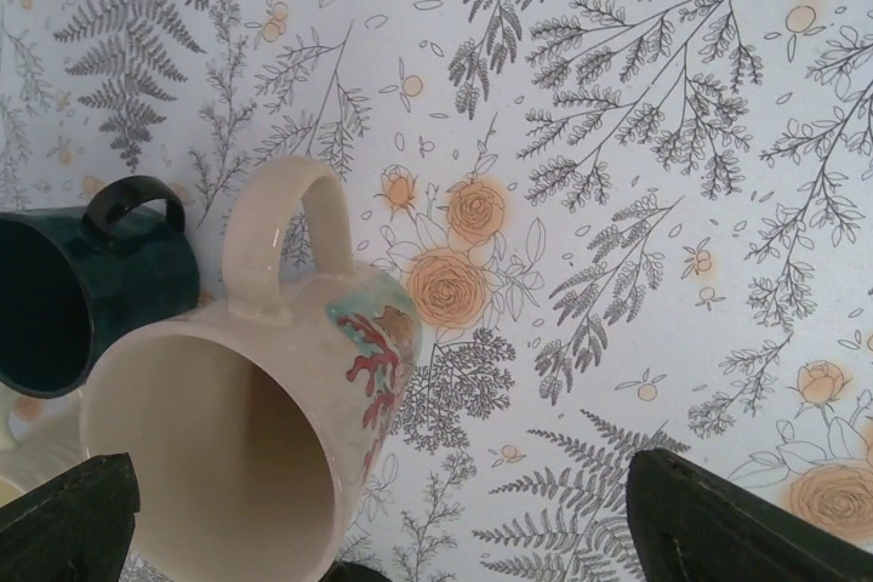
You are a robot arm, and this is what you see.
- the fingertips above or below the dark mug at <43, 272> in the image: below
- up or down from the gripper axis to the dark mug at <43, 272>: down
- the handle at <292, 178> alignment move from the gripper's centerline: left 3 centimeters, then up 4 centimeters
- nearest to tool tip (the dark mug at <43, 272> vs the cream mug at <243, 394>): the cream mug
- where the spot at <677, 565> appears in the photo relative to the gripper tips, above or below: below
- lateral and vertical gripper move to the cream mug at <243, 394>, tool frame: left 6 centimeters, then down 6 centimeters
